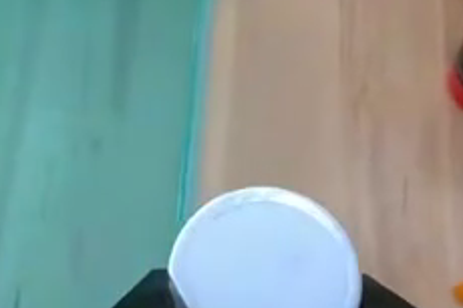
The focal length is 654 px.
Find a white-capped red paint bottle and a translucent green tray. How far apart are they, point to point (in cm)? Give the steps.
White-capped red paint bottle: at (258, 288), depth ≈ 8.8 cm
Translucent green tray: at (39, 137), depth ≈ 27.8 cm
Gap across the image ≈ 8.6 cm
Depth gap = 27.8 − 8.8 = 19.0 cm
Straight-line distance = √(gap across the image² + depth gap²) = √(8.6² + 19.0²) = 20.9 cm
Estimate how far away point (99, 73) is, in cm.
28.8
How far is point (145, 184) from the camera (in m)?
0.267
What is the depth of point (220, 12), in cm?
29.4
